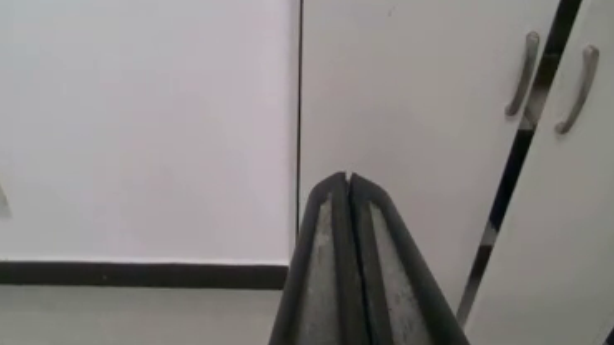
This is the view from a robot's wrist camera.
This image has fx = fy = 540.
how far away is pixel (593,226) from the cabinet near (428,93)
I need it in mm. 302 mm
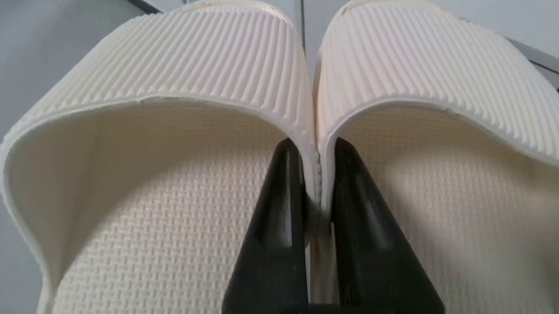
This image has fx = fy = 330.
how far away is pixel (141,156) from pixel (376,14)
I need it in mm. 175 mm
